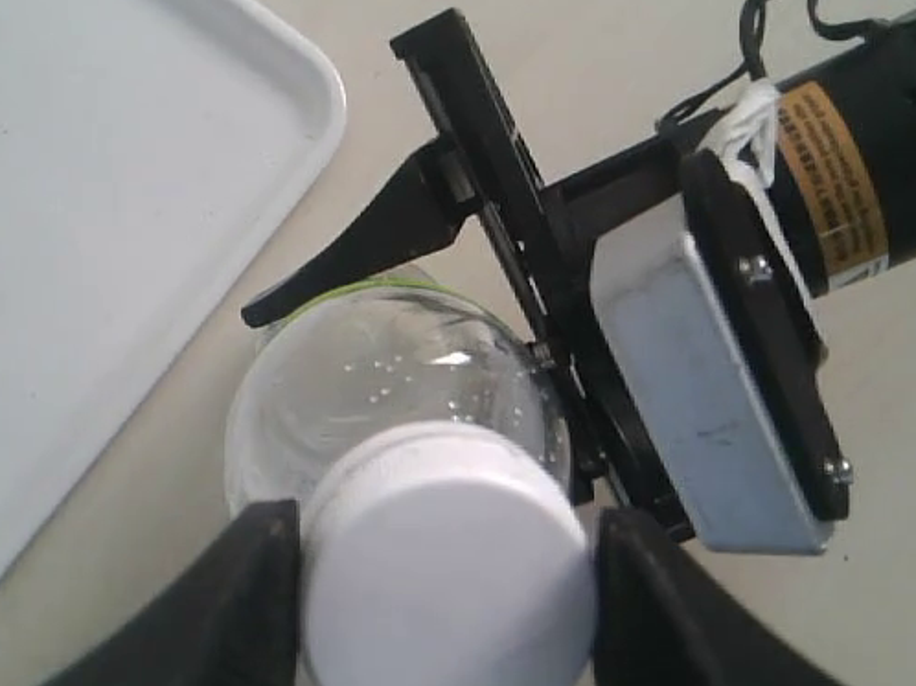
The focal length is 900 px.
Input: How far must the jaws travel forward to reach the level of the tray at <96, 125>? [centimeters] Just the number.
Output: 26.1
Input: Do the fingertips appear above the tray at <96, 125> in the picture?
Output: no
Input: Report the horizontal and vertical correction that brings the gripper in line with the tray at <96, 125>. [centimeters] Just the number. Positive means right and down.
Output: [-13.9, -2.2]
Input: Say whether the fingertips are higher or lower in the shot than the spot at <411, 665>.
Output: higher
